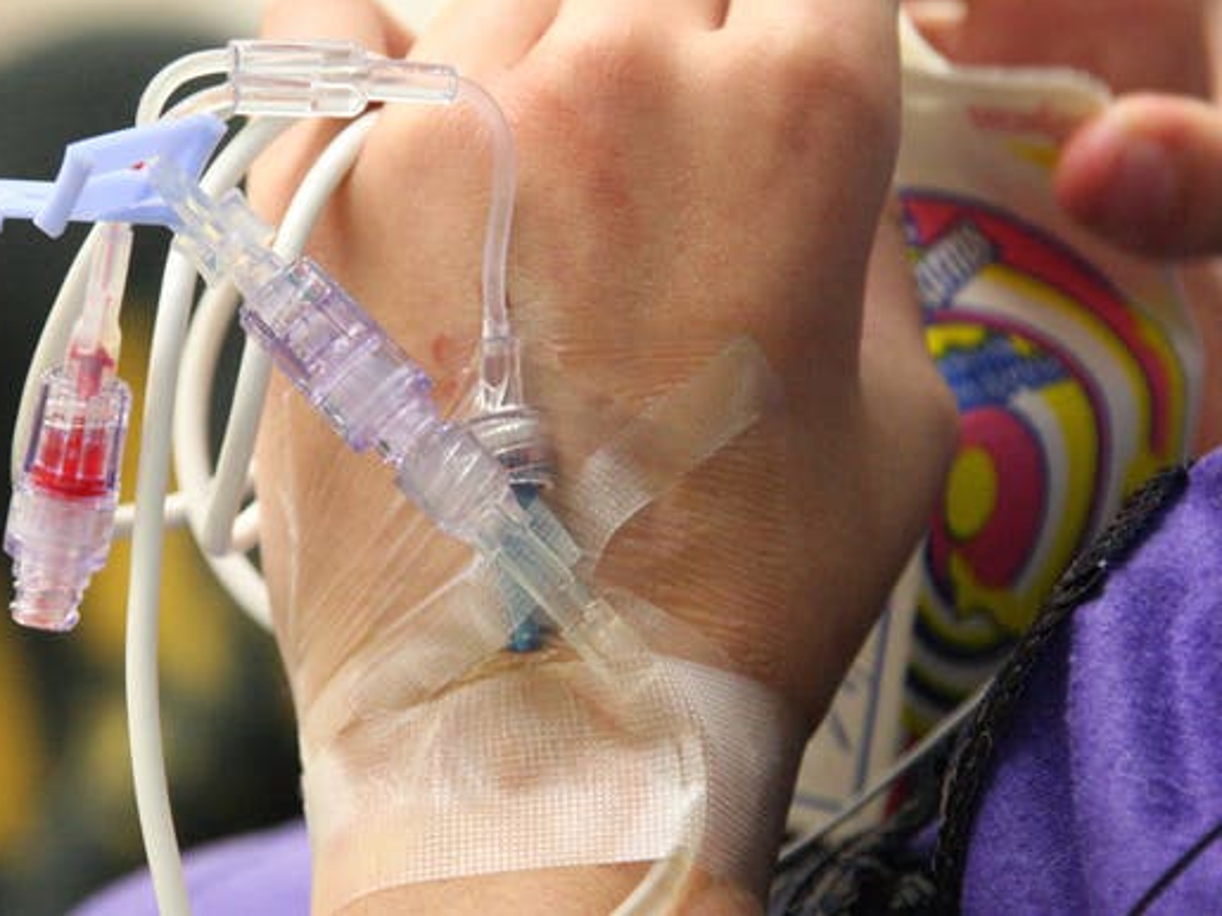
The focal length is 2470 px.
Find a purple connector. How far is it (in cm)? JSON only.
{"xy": [65, 499], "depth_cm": 29.0}
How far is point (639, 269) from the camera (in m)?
0.306
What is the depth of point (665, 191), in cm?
30.8
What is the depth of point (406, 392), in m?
0.289
